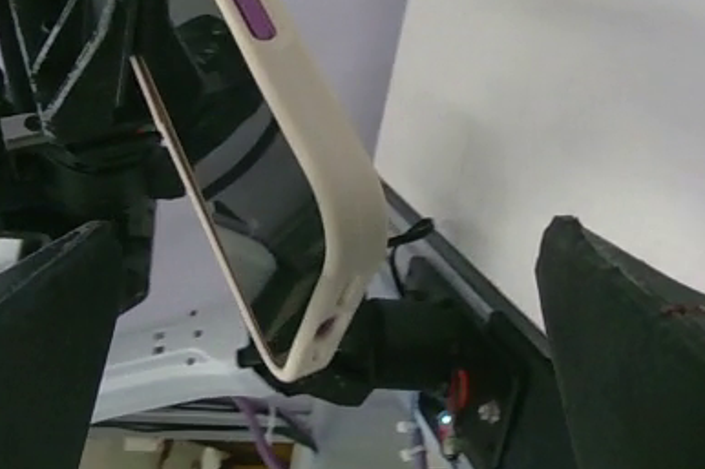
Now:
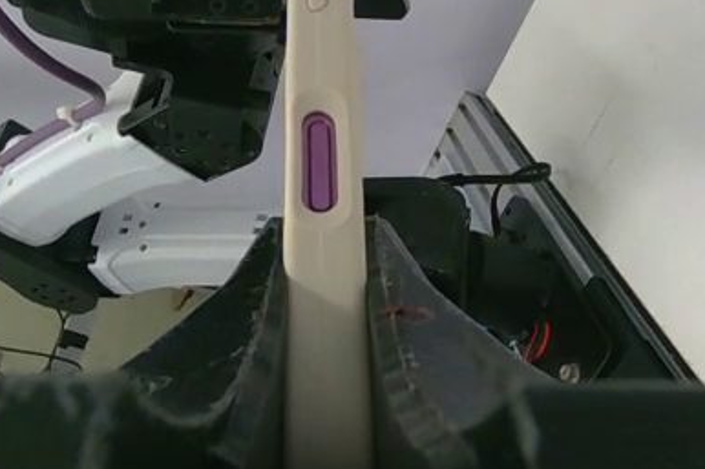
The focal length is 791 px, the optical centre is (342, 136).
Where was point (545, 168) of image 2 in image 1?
[430, 222]
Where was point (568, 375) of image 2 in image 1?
[488, 413]
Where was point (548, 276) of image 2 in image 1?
[453, 323]
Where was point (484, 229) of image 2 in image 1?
[389, 294]
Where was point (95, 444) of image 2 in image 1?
on the gripper
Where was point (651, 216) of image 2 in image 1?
[523, 239]
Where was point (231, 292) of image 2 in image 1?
on the gripper
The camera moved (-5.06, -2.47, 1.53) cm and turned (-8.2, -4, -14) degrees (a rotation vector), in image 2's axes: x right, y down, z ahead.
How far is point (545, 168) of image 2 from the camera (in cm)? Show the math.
Same point in image 1: (430, 222)
Lens distortion: small
With the camera's turn undone = (430, 222) rotated by (8.2, 4, 14) degrees = (475, 135)
Parallax in x = 475 - 545 = -70 px
Pixels from centre = 475 - 342 = 133 px
Depth = (focal length * move right - pixels from centre * move ahead) / parallax = (791 * (-5.06) - 133 * 1.53) / (-70) = (-4002.46 - 203.49) / (-70) = -4205.95 / (-70) = 60.1 cm
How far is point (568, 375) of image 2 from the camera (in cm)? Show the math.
Same point in image 1: (488, 413)
Lens distortion: small
With the camera's turn undone = (488, 413) rotated by (8.2, 4, 14) degrees = (482, 327)
Parallax in x = 482 - 568 = -86 px
Pixels from centre = 482 - 342 = 140 px
Depth = (focal length * move right - pixels from centre * move ahead) / parallax = (791 * (-5.06) - 140 * 1.53) / (-86) = (-4002.46 - 214.2) / (-86) = -4216.66 / (-86) = 49.0 cm
